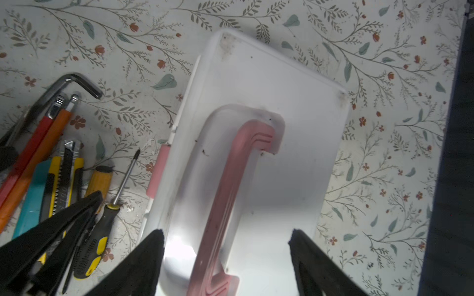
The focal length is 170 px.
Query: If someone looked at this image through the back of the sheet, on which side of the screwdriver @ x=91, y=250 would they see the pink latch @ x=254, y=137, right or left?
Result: left
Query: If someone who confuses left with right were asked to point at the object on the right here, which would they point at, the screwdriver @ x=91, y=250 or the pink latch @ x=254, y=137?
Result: the screwdriver
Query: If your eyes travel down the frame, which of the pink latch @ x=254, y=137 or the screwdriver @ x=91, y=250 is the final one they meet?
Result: the screwdriver
